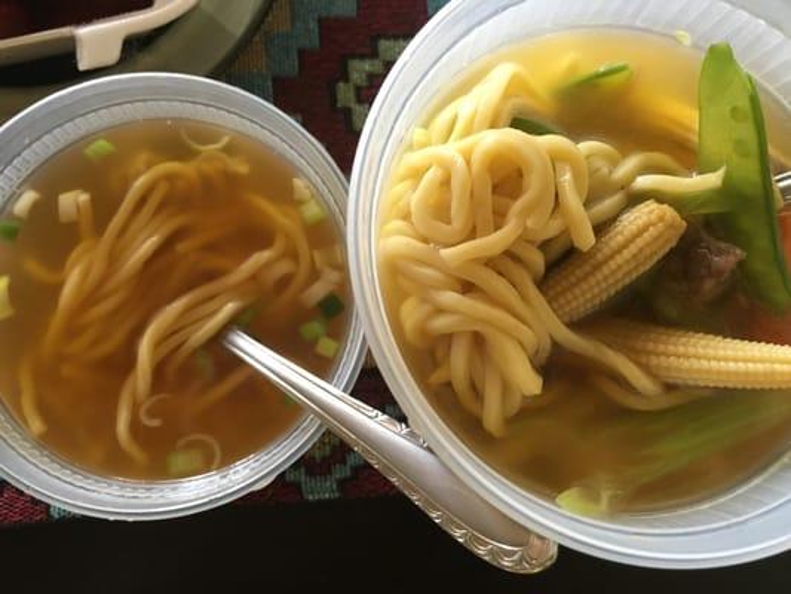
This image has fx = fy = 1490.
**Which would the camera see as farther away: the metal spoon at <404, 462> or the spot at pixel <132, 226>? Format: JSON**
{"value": "spot at pixel <132, 226>"}

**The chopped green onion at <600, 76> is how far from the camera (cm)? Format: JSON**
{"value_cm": 43.4}

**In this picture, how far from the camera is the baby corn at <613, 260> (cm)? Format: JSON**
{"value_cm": 41.0}

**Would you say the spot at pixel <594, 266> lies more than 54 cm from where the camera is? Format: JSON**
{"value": false}

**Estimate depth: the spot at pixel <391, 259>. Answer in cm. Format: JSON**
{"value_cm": 41.0}

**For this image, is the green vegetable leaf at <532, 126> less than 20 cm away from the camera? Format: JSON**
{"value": false}

